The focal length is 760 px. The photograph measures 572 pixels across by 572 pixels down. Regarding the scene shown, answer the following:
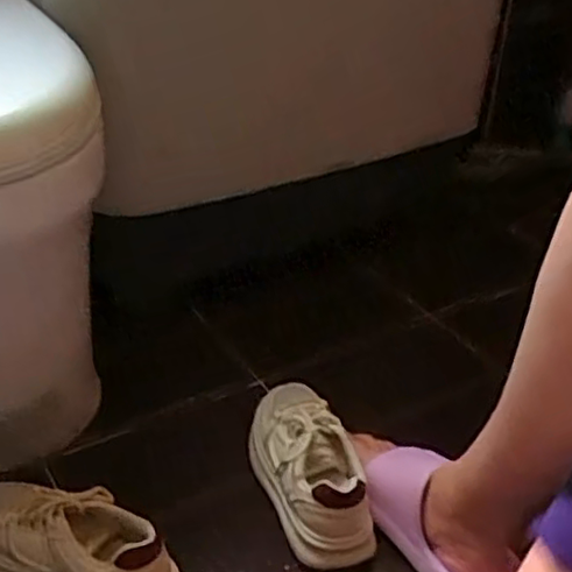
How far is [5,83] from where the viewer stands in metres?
1.037

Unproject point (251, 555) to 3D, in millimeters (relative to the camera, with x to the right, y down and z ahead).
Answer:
(-46, 349, 961)

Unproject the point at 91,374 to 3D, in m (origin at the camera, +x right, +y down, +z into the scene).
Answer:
(-0.224, 0.103, 0.866)

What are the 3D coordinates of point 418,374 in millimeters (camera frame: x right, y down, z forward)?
(184, 125, 1066)

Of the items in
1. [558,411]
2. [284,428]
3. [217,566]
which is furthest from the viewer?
[217,566]

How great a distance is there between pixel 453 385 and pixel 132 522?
1.711ft

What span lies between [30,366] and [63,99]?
0.984ft

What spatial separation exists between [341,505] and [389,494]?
0.272 feet

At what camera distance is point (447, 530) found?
2.434 ft

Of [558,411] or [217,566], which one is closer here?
[558,411]

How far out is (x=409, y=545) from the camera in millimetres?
773

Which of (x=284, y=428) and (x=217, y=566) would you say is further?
(x=217, y=566)

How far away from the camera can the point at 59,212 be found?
2.243 feet

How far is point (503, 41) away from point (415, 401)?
0.631m

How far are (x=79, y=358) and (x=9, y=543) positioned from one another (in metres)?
0.214

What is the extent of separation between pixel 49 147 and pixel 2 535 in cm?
37.3

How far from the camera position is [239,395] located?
100.8cm

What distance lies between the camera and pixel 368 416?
1.047 meters

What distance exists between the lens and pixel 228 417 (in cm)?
99.8

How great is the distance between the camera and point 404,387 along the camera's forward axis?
1062 millimetres

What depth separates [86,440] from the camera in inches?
36.63

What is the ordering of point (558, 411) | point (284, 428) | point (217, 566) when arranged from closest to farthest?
point (558, 411) → point (284, 428) → point (217, 566)
